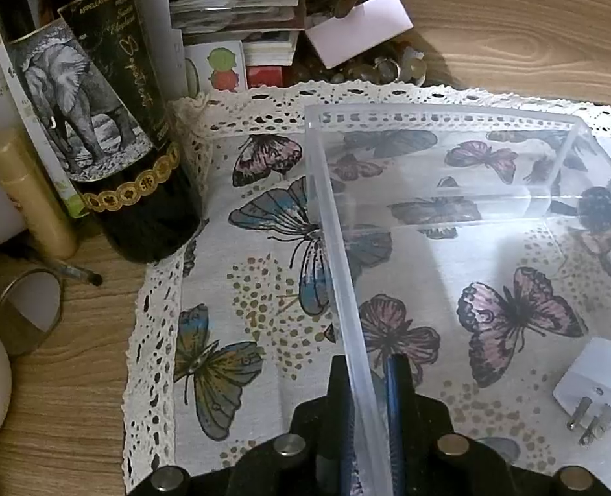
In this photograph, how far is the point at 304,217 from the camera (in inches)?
9.50

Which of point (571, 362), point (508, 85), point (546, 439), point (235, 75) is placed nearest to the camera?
point (546, 439)

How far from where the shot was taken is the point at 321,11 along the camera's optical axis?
24.8 cm

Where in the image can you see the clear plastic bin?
(440,115)

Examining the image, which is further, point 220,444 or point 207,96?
point 207,96

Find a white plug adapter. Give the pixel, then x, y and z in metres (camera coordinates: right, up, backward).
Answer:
(599, 377), at (0.147, -0.066, -0.154)

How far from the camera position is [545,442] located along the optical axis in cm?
14.7

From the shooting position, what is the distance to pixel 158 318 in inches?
8.38

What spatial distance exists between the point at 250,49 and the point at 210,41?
0.089 ft

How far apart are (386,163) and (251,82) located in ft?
0.357

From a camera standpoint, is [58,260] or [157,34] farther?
[58,260]

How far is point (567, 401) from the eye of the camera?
156 millimetres

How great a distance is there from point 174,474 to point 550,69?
46.5cm

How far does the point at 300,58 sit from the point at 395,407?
24.6cm

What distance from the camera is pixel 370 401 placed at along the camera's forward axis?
10.2 centimetres

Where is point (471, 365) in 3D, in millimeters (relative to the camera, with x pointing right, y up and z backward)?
(80, -57, -176)

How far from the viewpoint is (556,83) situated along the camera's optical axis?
0.355 metres

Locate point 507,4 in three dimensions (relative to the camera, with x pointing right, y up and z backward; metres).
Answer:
(0.180, 0.238, -0.293)

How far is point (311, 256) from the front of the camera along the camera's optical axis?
0.741 feet

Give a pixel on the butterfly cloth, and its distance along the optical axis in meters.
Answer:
(242, 290), 0.216 meters
